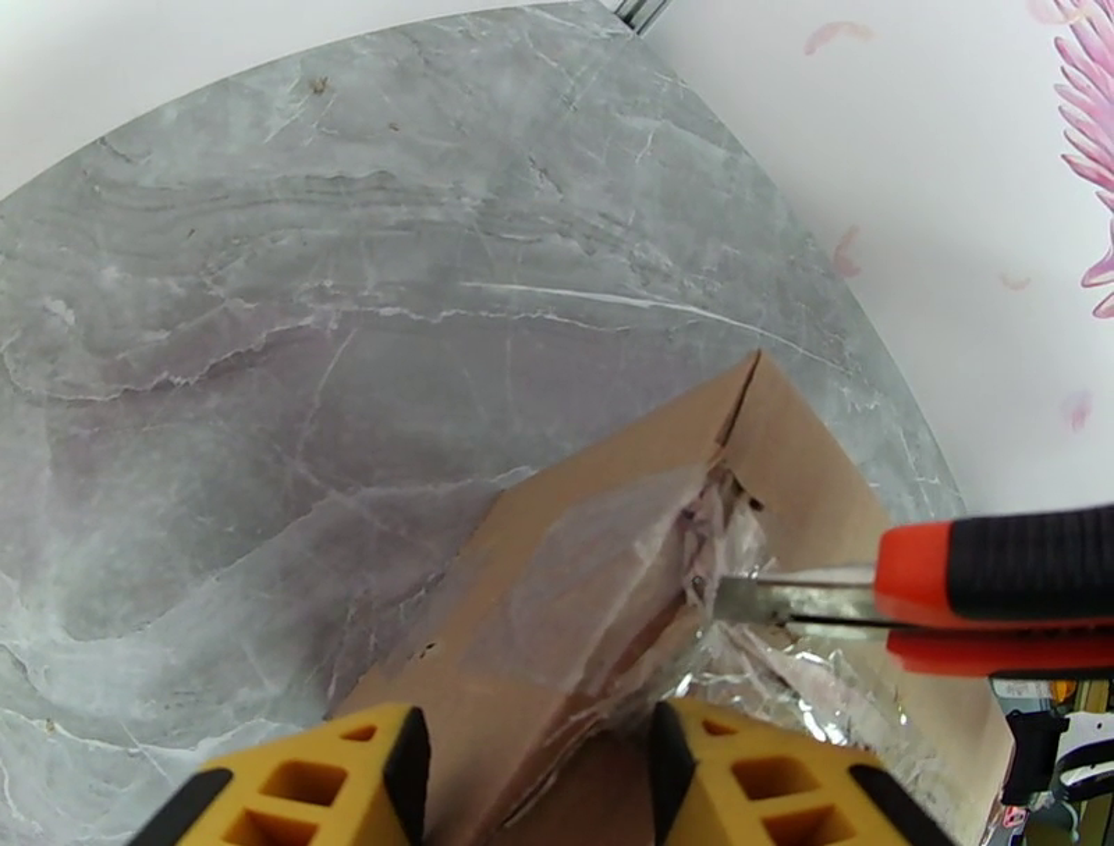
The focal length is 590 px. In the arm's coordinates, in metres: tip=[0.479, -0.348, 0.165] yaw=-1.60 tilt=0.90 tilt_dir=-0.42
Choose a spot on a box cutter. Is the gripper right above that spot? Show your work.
Box cutter: pixel (996, 583)
Going straight down, the gripper lands at: (558, 723)
Error right in the image ≈ 0.021 m
Error up in the image ≈ 0.016 m
Image right, in the arm's axes = (cos(yaw), sin(yaw)) = (cos(-1.60), sin(-1.60)) = (-0.029, -1.000)
Image up, in the arm's axes = (-sin(yaw), cos(yaw)) = (1.000, -0.029)
Move = error right × image right + error up × image up = 0.021 × (-0.029, -1.000) + 0.016 × (1.000, -0.029) = (0.015, -0.021) m
New position = tip + move = (0.479, -0.348) + (0.015, -0.021) = (0.494, -0.369) m
Length of the move = √(0.015² + (-0.021)²) = 0.026 m
Lined up (within 0.02 m)? 0.026 ≥ 0.02, so no
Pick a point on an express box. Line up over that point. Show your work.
Express box: pixel (586, 597)
Going straight down, the gripper lands at: (558, 723)
Error right in the image ≈ 0.008 m
Error up in the image ≈ 0.022 m
Image right, in the arm's axes = (cos(yaw), sin(yaw)) = (cos(-1.60), sin(-1.60)) = (-0.029, -1.000)
Image up, in the arm's axes = (-sin(yaw), cos(yaw)) = (1.000, -0.029)
Move = error right × image right + error up × image up = 0.008 × (-0.029, -1.000) + 0.022 × (1.000, -0.029) = (0.022, -0.009) m
New position = tip + move = (0.479, -0.348) + (0.022, -0.009) = (0.501, -0.357) m
Length of the move = √(0.022² + (-0.009)²) = 0.024 m
Lined up before the move (within 0.02 m)? 0.024 ≥ 0.02, so no
